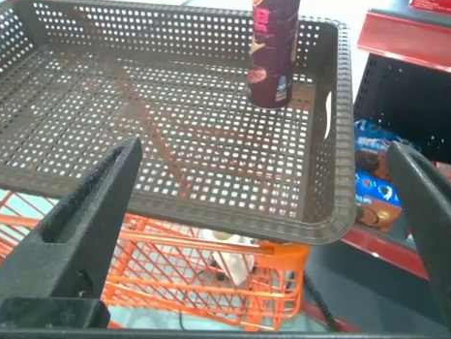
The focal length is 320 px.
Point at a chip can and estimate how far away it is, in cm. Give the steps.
Pixel: (273, 48)
Edge pixels: (251, 47), (293, 50)
Size in pixels = √((293 - 251)² + (50 - 47)²) = 42 px
Real size ≈ 4.8 cm
Depth = focal length × real size / size in pixels = 320 × 4.8 / 42 = 36.6 cm
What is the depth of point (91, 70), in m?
0.501
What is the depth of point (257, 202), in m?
0.336
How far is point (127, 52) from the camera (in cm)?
53.0
